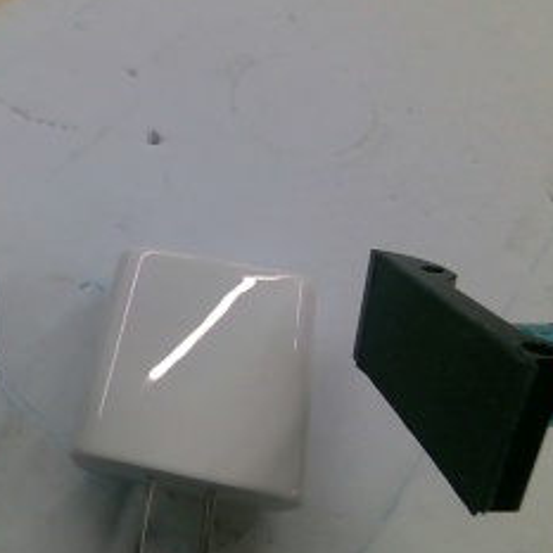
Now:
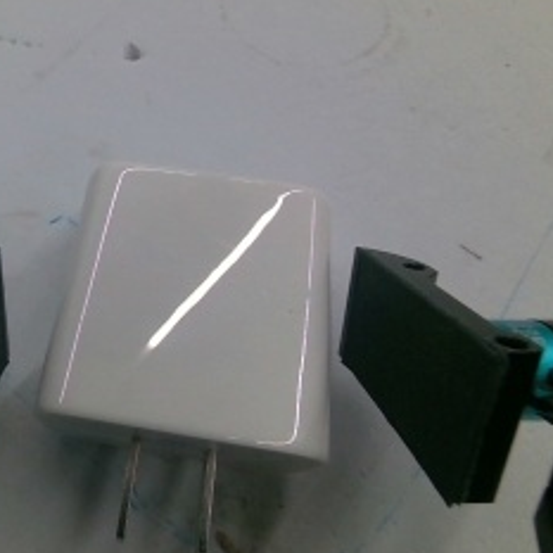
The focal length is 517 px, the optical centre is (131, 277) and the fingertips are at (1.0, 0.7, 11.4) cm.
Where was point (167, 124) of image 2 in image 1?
[182, 202]
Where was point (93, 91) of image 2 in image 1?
[120, 171]
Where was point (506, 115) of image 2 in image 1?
[474, 205]
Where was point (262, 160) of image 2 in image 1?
[261, 239]
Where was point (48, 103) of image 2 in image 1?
[81, 180]
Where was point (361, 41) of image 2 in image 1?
[352, 134]
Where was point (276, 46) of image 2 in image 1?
[278, 136]
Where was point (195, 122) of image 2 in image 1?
[206, 201]
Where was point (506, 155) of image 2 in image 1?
[472, 241]
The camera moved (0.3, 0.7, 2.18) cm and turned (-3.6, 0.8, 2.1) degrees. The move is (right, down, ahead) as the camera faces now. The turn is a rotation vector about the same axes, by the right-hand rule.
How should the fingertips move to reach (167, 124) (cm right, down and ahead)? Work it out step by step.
Match in image 1: (182, 202)
Lens distortion: small
Corrected for the turn = (182, 202) rotated by (3.6, -0.8, -2.1) degrees = (172, 167)
Shift in y = 167 − 124 = 43 px
Pixels from centre = 167 − 277 = -110 px
Depth = (focal length × move down − pixels from centre × move ahead) / shift = (517 × 0.7 − (-110) × 2.18) / 43 = (361.9 − (-239.8)) / 43 = 601.7 / 43 = 14.0 cm
Right of the camera = (x − centre x) × depth / focal length = (167 − 131) × 14.0 / 517 = 1.0 cm
Down from the camera = (y − centre y) × depth / focal length = (124 − 277) × 14.0 / 517 = -4.1 cm
Offset = (right, down, depth) − fingertips = (1.0, -4.1, 14.0) − (1.0, 0.7, 11.4) = (0.0, -4.8, 2.6) cm
Between the fingers? no
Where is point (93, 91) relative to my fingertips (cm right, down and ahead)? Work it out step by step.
Match in image 1: (120, 171)
Lens distortion: small
Corrected for the turn = (120, 171) rotated by (3.6, -0.8, -2.1) degrees = (108, 137)
Shift in y = 137 − 91 = 46 px
Pixels from centre = 137 − 277 = -140 px
Depth = (focal length × move down − pixels from centre × move ahead) / shift = (517 × 0.7 − (-140) × 2.18) / 46 = (361.9 − (-305.2)) / 46 = 667.1 / 46 = 14.5 cm
Right of the camera = (x − centre x) × depth / focal length = (93 − 131) × 14.5 / 517 = -1.1 cm
Down from the camera = (y − centre y) × depth / focal length = (91 − 277) × 14.5 / 517 = -5.2 cm
Offset = (right, down, depth) − fingertips = (-1.1, -5.2, 14.5) − (1.0, 0.7, 11.4) = (-2.1, -5.9, 3.1) cm
Between the fingers? no
